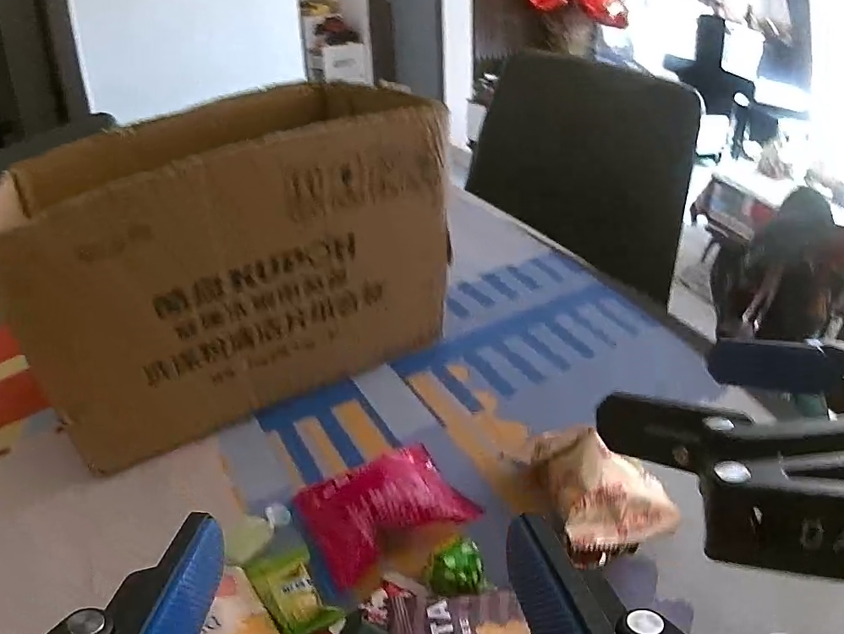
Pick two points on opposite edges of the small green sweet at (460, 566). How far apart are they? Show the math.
True size: about 2.5 cm
Edges: (422, 576), (482, 561)
Size in pixels = sqrt((482 - 422)^2 + (576 - 561)^2) = 62 px
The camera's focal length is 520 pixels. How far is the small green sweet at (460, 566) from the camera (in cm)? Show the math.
Depth = focal length * true size / size in pixels = 520 * 2.5 / 62 = 21.0 cm
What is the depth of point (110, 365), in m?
0.22
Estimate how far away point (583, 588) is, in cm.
8.4
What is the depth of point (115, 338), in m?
0.22
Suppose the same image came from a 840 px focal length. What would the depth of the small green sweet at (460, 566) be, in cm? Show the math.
Depth = focal length * true size / size in pixels = 840 * 2.5 / 62 = 33.9 cm
